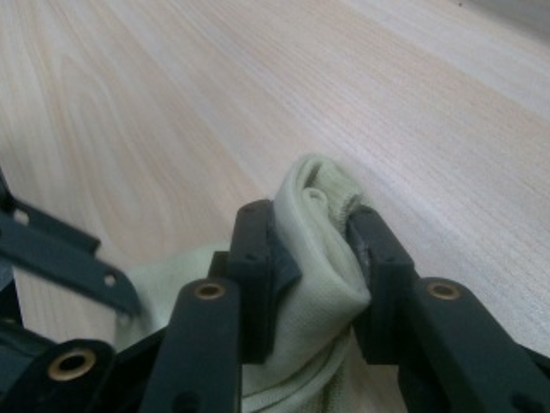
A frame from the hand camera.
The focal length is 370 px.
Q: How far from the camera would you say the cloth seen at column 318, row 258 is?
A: 3.0 in
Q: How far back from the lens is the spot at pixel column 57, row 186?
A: 7.1 in
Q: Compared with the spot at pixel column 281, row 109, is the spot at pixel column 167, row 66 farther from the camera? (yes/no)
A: yes
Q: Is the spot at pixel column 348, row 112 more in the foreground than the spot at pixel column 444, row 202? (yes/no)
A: no
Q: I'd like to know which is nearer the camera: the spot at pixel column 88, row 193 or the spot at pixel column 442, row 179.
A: the spot at pixel column 442, row 179
